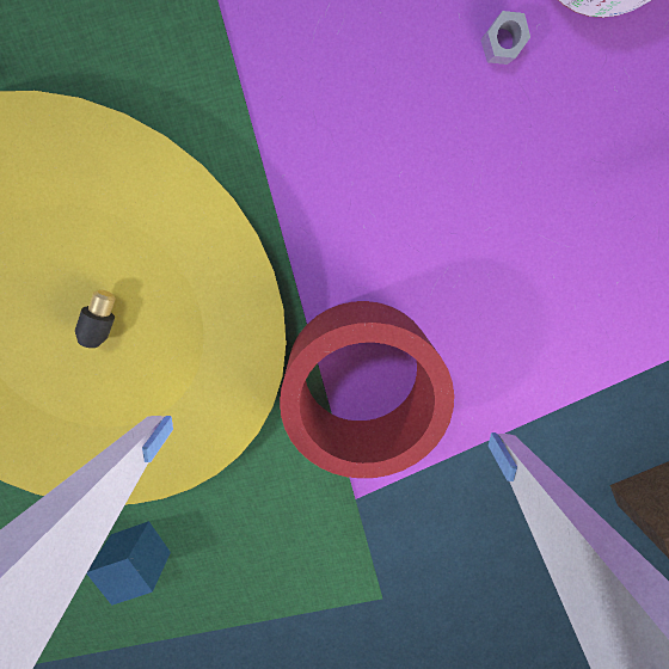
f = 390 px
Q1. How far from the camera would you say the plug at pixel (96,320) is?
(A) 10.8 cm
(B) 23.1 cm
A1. B

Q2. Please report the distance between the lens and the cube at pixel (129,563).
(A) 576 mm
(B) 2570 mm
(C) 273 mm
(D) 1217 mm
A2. C

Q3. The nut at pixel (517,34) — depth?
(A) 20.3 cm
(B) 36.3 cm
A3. A

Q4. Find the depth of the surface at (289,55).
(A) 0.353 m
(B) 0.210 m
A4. B

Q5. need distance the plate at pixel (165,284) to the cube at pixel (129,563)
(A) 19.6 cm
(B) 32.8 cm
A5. A

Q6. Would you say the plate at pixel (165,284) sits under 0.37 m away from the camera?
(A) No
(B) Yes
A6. B

